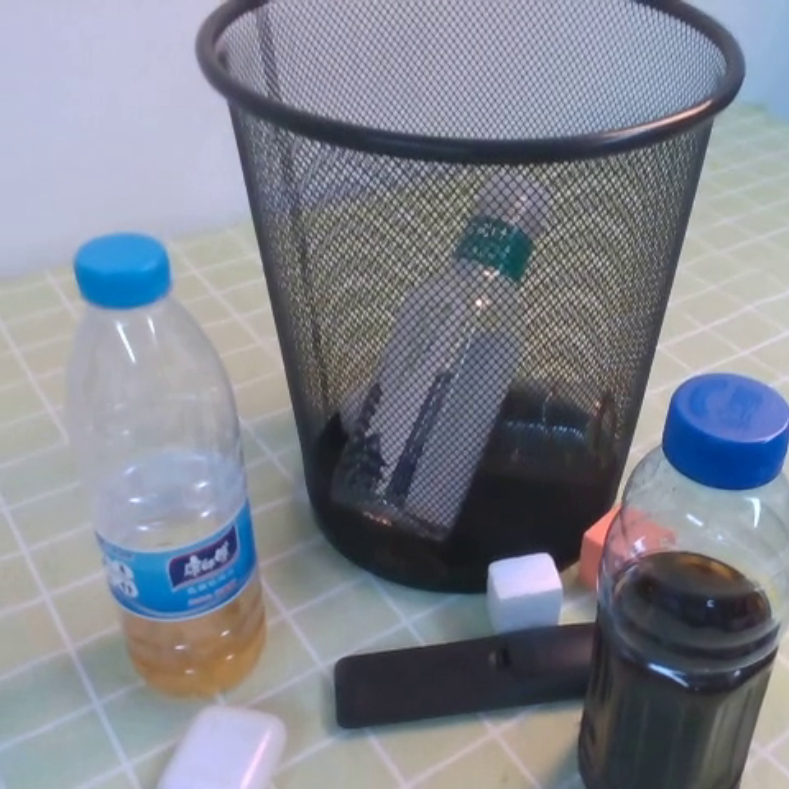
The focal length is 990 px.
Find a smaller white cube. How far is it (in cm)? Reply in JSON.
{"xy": [526, 590], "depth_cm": 48.6}
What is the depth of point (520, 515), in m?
0.496
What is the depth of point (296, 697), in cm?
47.6
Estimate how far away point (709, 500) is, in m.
0.336
